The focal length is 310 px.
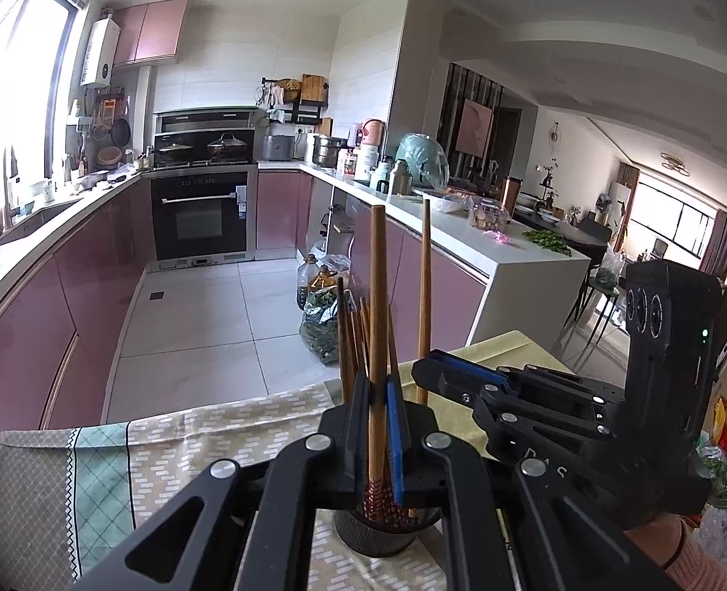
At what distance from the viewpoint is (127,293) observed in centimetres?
147.7

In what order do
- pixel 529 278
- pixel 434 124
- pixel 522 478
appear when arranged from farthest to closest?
pixel 434 124, pixel 529 278, pixel 522 478

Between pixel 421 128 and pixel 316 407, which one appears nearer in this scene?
pixel 316 407

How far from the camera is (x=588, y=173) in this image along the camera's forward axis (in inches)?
172.87

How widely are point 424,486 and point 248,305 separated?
6.299 feet

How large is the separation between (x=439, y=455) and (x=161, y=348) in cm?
171.8

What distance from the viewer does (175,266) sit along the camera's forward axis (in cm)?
208.2

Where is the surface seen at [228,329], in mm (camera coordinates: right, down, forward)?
(-753, 188, 1606)

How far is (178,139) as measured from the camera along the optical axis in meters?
1.890

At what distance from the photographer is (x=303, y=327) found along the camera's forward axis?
57.94 inches

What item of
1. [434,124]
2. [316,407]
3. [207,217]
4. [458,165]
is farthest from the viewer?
[458,165]

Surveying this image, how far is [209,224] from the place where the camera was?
6.805 feet

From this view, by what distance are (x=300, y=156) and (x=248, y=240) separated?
806 millimetres

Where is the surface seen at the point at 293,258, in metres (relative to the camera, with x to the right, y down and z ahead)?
(-0.579, -0.305, 2.505)

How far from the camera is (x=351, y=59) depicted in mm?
1901

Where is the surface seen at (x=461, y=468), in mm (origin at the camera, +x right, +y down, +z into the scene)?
(24, 43, 65)

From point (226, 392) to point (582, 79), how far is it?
412.5 centimetres

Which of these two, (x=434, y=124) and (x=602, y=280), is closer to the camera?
(x=602, y=280)

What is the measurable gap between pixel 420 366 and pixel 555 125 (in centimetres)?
525.2

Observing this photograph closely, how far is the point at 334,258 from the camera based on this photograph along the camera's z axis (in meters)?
1.767

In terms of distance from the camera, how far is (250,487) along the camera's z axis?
65mm

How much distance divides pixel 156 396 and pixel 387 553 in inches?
52.67

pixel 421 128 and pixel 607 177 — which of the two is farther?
pixel 607 177
